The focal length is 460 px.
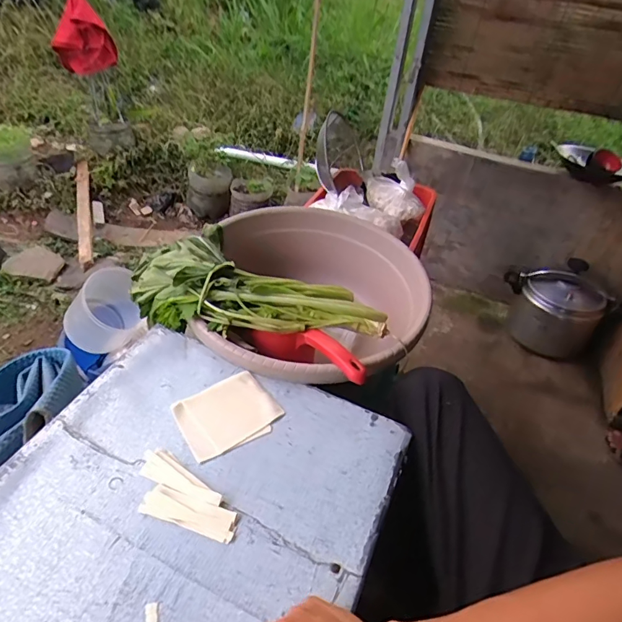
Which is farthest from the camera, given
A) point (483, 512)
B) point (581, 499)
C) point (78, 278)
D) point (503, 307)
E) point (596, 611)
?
point (503, 307)

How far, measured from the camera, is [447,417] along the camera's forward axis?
0.592m

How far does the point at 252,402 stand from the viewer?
60.8 centimetres

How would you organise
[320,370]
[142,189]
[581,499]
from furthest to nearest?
[142,189] > [581,499] > [320,370]

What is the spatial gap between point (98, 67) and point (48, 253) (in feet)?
2.981

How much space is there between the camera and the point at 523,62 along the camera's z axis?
1523 millimetres

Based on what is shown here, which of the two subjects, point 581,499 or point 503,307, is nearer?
point 581,499

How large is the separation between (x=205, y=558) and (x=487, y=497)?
1.090ft

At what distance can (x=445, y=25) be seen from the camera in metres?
1.181

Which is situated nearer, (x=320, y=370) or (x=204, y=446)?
(x=204, y=446)

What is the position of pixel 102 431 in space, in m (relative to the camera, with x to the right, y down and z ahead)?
(-0.256, 0.148, 0.559)

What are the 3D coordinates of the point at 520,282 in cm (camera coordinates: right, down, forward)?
(87.8, -11.8, 191.2)

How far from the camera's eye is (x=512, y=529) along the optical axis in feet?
1.759

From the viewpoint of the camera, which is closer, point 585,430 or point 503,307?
point 585,430

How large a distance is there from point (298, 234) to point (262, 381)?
387 millimetres

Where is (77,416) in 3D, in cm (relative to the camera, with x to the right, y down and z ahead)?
(-29.3, 13.2, 57.0)

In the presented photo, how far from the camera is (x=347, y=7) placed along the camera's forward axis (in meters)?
2.417

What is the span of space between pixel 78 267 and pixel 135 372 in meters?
1.612

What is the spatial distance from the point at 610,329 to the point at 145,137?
2449mm

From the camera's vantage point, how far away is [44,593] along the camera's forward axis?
0.426 m

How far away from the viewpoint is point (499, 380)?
72.77 inches

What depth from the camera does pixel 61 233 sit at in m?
2.222

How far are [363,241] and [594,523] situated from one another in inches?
45.91
